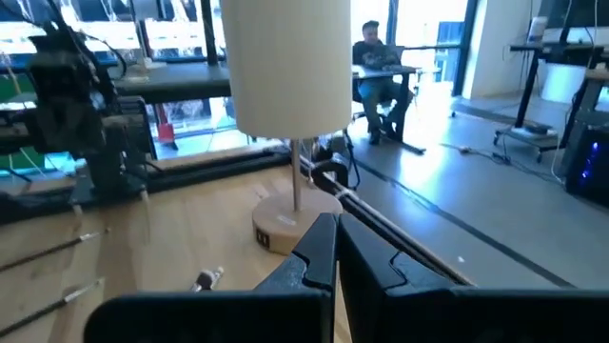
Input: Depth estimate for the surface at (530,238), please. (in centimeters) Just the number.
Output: 181.1
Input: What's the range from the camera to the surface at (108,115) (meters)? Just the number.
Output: 0.405
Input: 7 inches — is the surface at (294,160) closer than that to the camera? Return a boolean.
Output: False
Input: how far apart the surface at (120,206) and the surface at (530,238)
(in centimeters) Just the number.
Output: 210.6
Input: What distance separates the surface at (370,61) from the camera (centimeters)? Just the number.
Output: 302.2
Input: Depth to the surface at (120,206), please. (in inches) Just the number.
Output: 22.0
